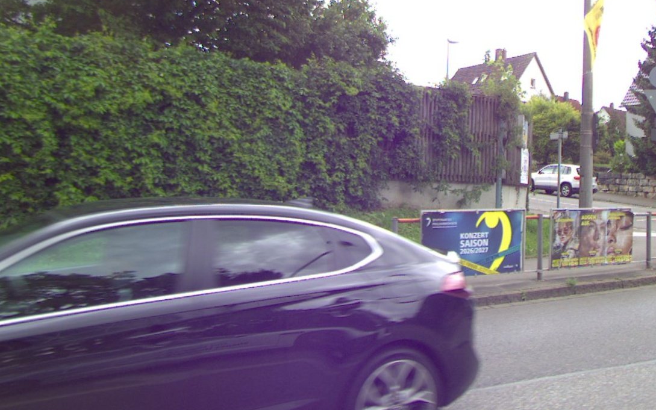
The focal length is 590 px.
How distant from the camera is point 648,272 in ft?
30.0

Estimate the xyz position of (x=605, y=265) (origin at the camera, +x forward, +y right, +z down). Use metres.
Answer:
(9.79, 4.75, 0.99)

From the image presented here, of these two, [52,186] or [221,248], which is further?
[52,186]

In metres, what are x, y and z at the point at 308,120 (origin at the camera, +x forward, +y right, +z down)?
(11.61, -0.36, -1.59)

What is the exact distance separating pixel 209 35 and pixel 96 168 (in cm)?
413

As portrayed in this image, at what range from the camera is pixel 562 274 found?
8.80 meters

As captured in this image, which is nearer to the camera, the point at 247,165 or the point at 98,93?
the point at 98,93

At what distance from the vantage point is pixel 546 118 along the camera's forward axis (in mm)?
37344

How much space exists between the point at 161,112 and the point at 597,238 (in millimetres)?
7498

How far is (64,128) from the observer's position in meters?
9.78

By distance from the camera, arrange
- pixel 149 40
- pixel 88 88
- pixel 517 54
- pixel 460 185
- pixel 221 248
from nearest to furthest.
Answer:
pixel 221 248
pixel 88 88
pixel 149 40
pixel 460 185
pixel 517 54

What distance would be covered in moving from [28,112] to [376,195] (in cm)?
658

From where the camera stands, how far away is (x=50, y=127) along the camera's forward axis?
381 inches

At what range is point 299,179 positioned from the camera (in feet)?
36.9

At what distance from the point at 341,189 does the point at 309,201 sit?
3.00 ft

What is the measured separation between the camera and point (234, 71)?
10856mm

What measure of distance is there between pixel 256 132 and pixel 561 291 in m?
5.90

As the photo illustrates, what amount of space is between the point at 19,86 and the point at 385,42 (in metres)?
9.17

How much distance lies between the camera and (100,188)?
992 cm

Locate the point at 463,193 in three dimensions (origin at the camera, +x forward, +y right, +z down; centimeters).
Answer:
(1331, 311, -25)

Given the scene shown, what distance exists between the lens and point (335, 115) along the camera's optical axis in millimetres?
11914

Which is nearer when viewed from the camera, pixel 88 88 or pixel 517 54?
pixel 88 88

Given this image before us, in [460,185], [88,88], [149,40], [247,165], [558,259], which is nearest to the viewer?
[558,259]
